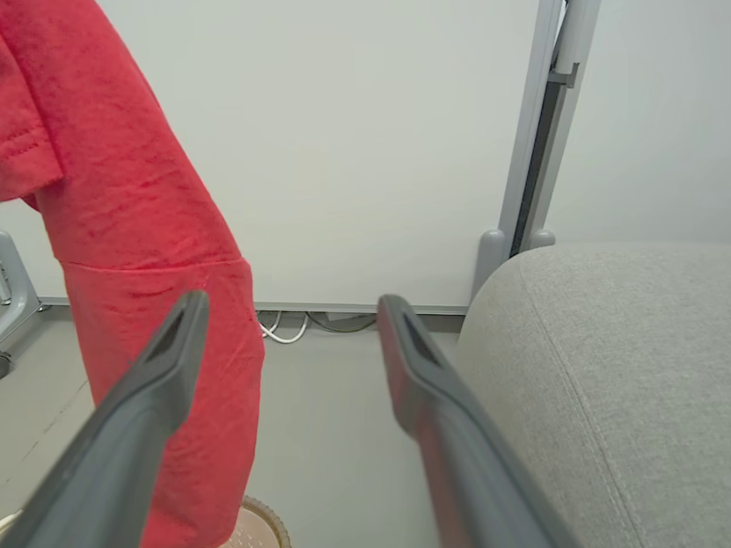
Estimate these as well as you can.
the white partition at column 353, row 146 depth estimate (millimeters): 696
front-most of the surface at column 105, row 76, the surface at column 456, row 266: surface at column 105, row 76
est. distance the white partition at column 353, row 146 to the surface at column 456, row 266 (millimeters): 286
depth at the surface at column 701, row 28 (millimeters): 621
the surface at column 354, row 259 z-depth (millimeters): 802
closest between the surface at column 727, row 381 and the surface at column 385, row 91: surface at column 727, row 381
